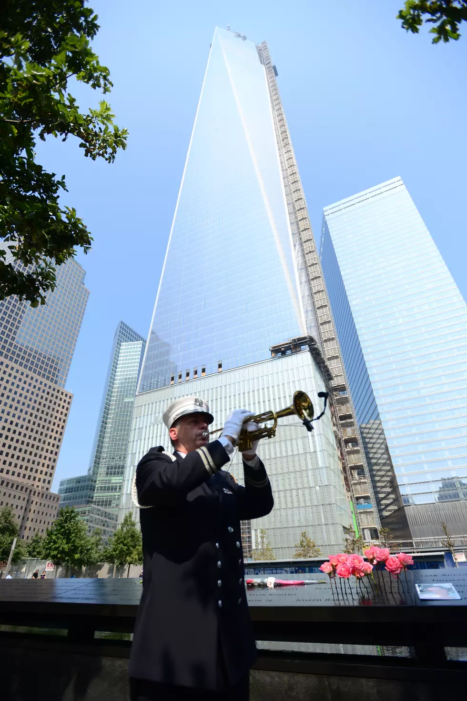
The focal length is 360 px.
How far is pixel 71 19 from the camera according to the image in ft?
15.6

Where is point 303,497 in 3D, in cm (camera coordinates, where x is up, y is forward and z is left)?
(-2015, 4938, -963)

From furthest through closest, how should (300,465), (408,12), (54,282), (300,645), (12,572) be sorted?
(300,465) > (12,572) > (54,282) > (408,12) > (300,645)

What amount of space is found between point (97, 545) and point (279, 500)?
23.9 meters

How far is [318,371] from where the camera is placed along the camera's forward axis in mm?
61094

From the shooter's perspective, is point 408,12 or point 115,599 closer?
point 115,599

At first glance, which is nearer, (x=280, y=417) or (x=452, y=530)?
(x=280, y=417)

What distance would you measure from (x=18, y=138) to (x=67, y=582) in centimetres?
640

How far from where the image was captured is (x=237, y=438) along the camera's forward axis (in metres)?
2.52

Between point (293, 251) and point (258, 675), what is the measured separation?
253 ft

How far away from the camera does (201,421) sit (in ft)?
9.50

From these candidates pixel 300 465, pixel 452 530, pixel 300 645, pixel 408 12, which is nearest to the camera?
pixel 300 645

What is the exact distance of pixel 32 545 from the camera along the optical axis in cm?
4853

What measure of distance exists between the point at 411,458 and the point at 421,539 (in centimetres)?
1467

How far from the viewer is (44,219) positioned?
4.98m

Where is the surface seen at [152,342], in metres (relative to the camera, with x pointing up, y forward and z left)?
(1.84, 79.56, 17.94)

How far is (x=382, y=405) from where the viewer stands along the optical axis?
7806cm

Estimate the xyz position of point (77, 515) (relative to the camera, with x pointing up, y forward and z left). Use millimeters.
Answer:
(-17429, 38031, 16474)

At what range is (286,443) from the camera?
53938mm

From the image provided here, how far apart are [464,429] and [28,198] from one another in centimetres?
8029

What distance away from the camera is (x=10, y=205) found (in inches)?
185

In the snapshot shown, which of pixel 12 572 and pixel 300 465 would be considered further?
pixel 300 465

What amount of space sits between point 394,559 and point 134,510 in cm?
6110
